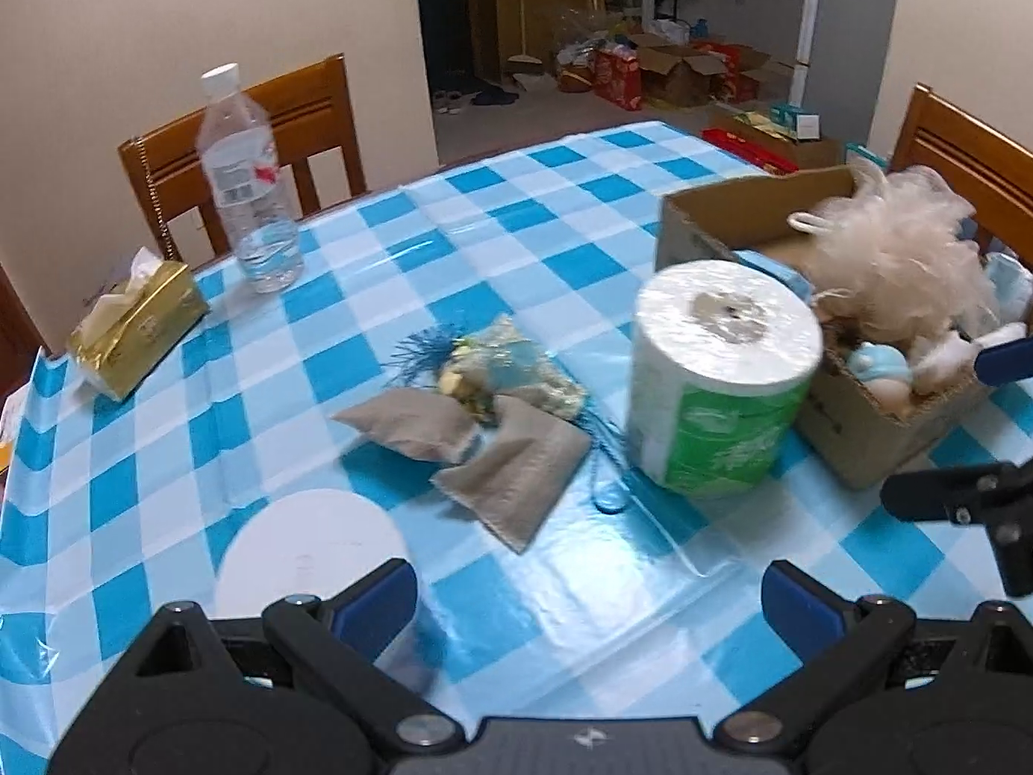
Relative to the camera, the gold tissue pack sits at a depth of 36.7 cm.
Between the paper roll near <726, 348> and the cardboard box near <842, 422>, the distance is 10.2 cm.
The span of the paper roll along its longest direction is 13.6 cm.
Measured across, the paper roll comes to 9.1 cm.
The camera is separated from the cardboard box near <842, 422> by 31.0 cm.
Given the grey linen pouch near <519, 475> and the paper roll, the farther one from the lens is the grey linen pouch.
